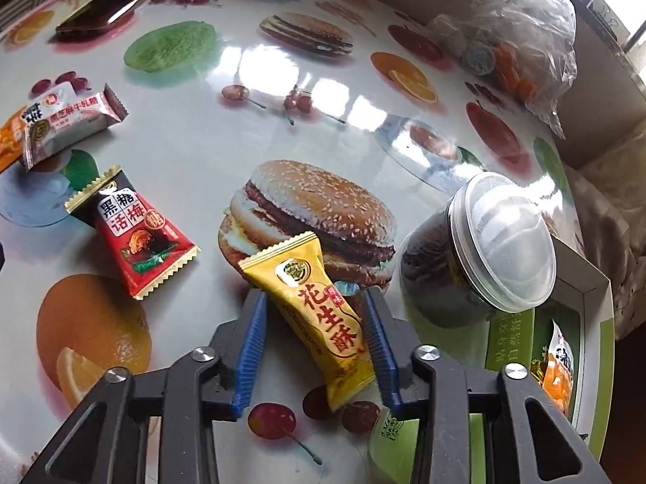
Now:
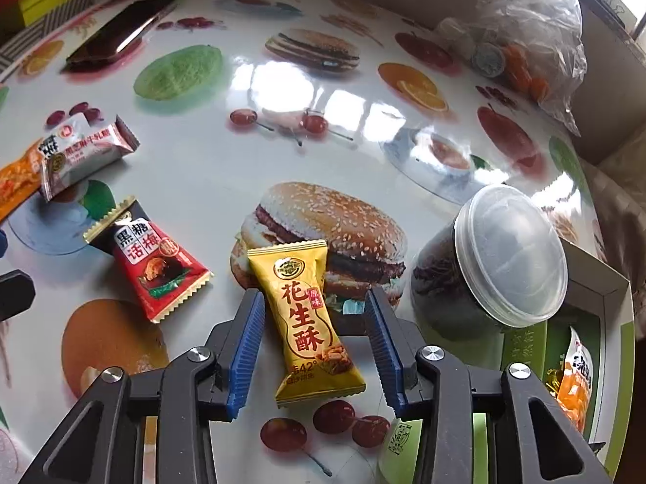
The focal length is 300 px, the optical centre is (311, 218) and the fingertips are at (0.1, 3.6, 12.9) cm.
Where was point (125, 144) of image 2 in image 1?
[113, 113]
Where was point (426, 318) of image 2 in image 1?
[415, 303]
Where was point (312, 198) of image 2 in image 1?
[303, 177]
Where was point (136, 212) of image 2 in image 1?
[121, 182]
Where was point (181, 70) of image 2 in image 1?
[173, 44]
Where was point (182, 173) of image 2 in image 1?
[170, 145]
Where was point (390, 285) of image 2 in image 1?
[379, 268]
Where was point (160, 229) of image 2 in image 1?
[146, 201]
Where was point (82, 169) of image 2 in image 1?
[66, 137]
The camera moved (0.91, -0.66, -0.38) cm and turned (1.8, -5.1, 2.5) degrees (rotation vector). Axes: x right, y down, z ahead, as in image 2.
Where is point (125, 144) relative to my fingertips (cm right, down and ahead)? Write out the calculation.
Match in image 1: (113, 113)
Lens distortion: too large to triangulate
Estimated depth: about 16.3 cm
Right of the camera: about -12.0 cm
Down from the camera: about -4.8 cm
Offset = (right, down, depth) - fingertips = (-12.0, -4.8, 16.3) - (0.1, 3.6, 12.9) = (-12.1, -8.4, 3.4) cm
Between the fingers? no
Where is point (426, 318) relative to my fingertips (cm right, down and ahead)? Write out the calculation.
Match in image 1: (415, 303)
Lens distortion: too large to triangulate
Estimated depth: about 14.8 cm
Right of the camera: about 6.2 cm
Down from the camera: about 5.4 cm
Offset = (right, down, depth) - fingertips = (6.2, 5.4, 14.8) - (0.1, 3.6, 12.9) = (6.1, 1.8, 1.9) cm
Between the fingers? no
